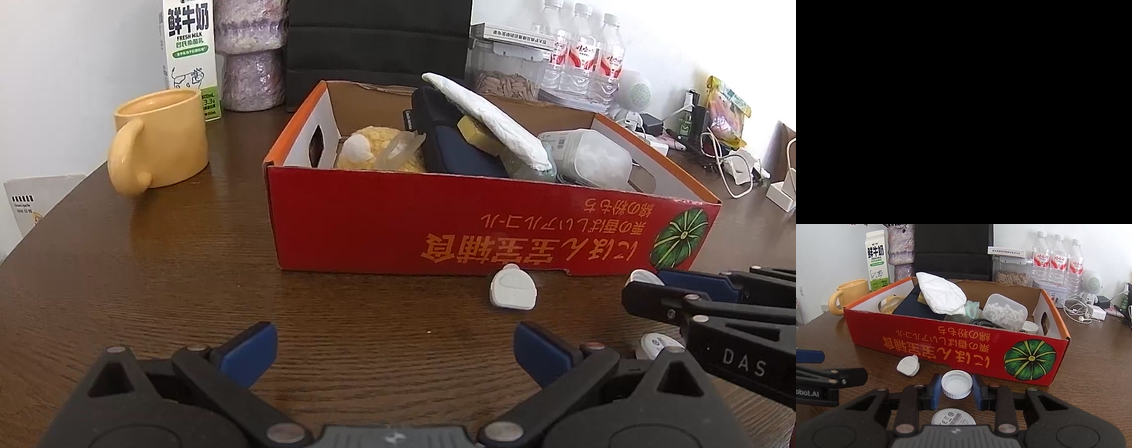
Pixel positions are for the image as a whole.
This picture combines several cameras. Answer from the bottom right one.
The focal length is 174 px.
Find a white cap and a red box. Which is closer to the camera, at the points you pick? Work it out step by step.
White cap: at (956, 384), depth ≈ 13.0 cm
Red box: at (956, 345), depth ≈ 20.3 cm
Comparison: 13.0 < 20.3
Closer to the camera: white cap
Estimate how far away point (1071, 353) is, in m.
0.254
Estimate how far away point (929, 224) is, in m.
0.475
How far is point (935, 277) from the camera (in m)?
0.295
